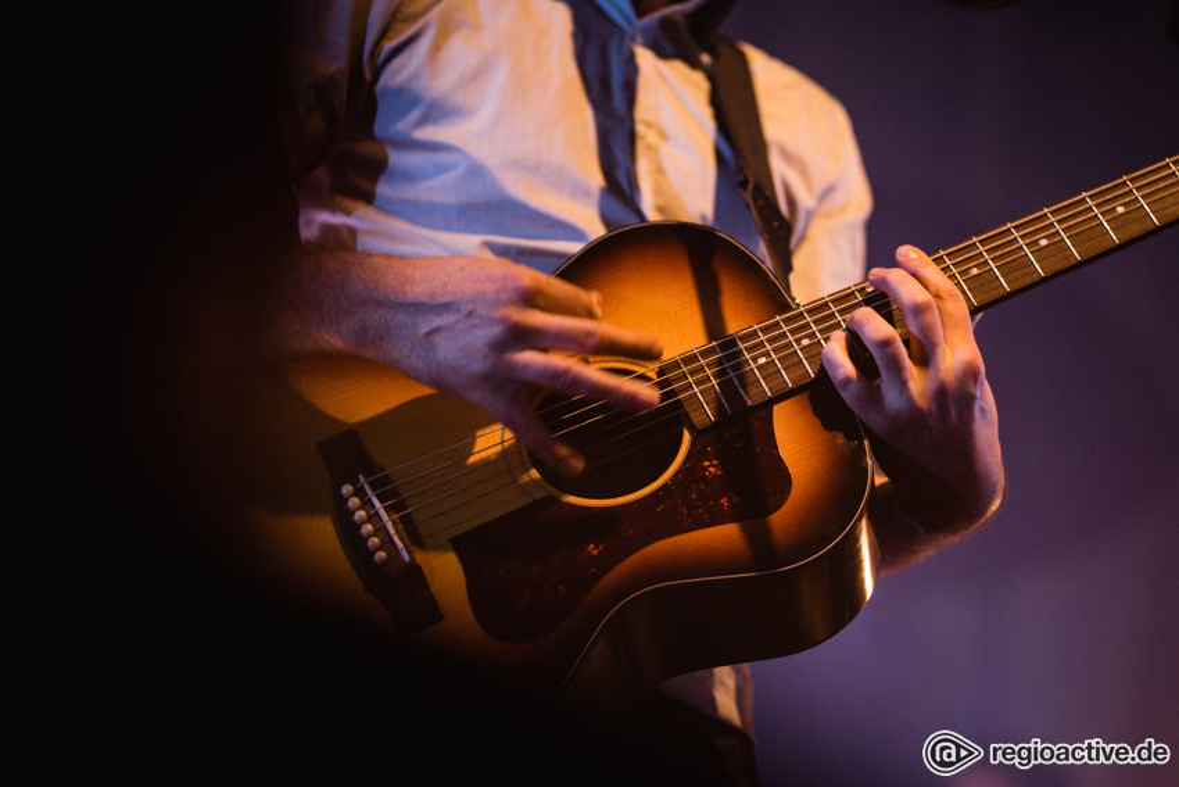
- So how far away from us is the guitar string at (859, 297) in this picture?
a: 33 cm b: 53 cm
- b: 53 cm
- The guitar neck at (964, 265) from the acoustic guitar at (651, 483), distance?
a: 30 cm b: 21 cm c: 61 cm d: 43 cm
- a: 30 cm
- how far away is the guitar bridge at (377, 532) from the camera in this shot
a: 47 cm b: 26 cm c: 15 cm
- a: 47 cm
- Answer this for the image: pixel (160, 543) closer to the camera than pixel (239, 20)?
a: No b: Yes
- b: Yes
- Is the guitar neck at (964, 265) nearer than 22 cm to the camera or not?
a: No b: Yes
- a: No
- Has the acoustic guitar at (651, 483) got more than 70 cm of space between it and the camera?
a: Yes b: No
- b: No
